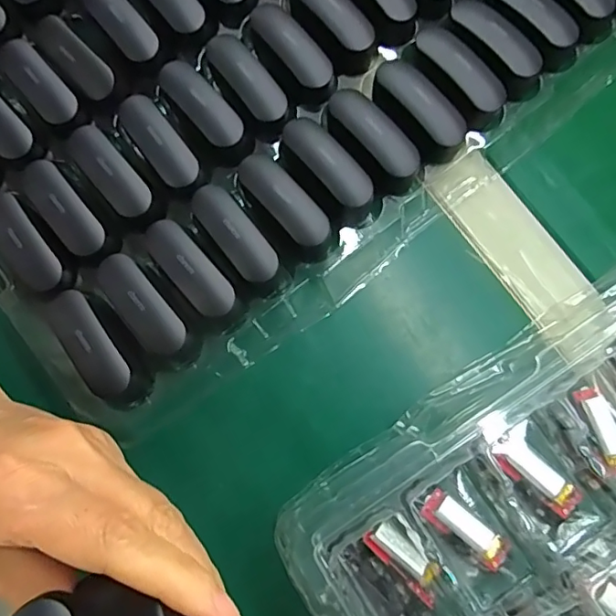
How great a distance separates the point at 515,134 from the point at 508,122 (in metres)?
0.02

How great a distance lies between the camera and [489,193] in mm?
319

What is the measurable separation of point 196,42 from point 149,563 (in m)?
0.28

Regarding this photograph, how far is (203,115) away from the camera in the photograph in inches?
11.31

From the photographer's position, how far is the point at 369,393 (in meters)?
0.29

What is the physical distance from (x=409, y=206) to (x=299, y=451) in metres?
0.15

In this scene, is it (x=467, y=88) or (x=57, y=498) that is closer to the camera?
(x=57, y=498)

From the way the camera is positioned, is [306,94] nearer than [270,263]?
No

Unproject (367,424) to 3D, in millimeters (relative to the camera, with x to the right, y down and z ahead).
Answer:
(33, 64, 288)

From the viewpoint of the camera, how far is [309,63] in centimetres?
29.7

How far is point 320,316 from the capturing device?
30.3 centimetres

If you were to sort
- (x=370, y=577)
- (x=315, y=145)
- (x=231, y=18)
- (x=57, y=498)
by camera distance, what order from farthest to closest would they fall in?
(x=231, y=18)
(x=315, y=145)
(x=370, y=577)
(x=57, y=498)

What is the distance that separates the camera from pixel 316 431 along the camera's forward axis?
0.29 metres

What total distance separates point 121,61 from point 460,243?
0.23m

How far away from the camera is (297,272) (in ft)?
0.93

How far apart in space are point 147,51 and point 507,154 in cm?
22.2

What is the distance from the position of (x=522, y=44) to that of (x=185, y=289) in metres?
0.23

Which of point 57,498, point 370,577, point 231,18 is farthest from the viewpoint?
point 231,18

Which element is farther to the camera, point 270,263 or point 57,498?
point 270,263

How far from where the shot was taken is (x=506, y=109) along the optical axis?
30.3cm

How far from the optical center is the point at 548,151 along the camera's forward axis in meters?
0.33

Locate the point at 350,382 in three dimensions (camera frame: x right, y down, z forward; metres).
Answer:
(0.024, 0.042, 0.295)

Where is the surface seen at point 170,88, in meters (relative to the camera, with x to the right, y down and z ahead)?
(-0.077, -0.124, 0.296)
